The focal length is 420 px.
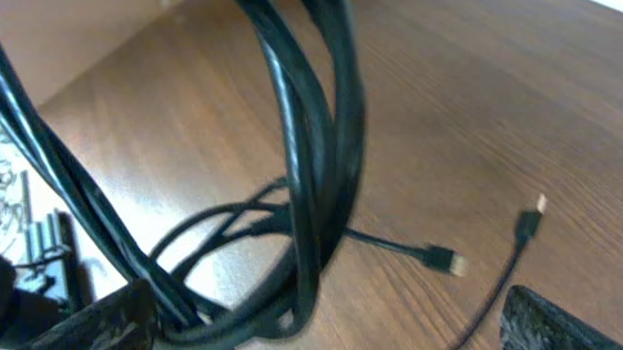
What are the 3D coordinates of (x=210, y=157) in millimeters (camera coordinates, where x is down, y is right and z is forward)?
(-26, -146, 614)

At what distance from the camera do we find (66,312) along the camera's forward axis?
1.741 ft

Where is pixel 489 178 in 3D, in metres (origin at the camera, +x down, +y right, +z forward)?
(0.003, 0.188, 0.431)

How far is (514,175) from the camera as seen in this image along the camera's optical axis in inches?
16.61

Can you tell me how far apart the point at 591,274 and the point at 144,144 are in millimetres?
628

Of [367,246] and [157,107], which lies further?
[157,107]

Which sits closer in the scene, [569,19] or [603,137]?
[603,137]

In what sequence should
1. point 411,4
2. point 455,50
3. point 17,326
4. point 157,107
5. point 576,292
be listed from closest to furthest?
1. point 576,292
2. point 17,326
3. point 455,50
4. point 411,4
5. point 157,107

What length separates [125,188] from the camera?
0.653 meters

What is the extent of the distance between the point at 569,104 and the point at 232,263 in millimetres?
421

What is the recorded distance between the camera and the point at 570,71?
456 mm

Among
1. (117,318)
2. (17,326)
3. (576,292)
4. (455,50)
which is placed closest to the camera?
(117,318)

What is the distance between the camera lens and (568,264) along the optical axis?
36.2 cm

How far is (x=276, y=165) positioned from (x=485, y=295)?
299 millimetres

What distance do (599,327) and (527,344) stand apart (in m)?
0.327

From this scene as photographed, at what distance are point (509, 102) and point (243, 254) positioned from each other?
357 mm

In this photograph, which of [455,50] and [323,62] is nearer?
[455,50]

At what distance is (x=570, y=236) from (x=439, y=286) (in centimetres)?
12.8

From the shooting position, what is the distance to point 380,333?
0.397 metres

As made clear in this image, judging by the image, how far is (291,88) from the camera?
0.101 meters

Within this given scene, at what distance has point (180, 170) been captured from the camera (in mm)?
624

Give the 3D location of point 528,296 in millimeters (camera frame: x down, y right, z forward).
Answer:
(24, 44, 82)

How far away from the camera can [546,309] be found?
0.077 m
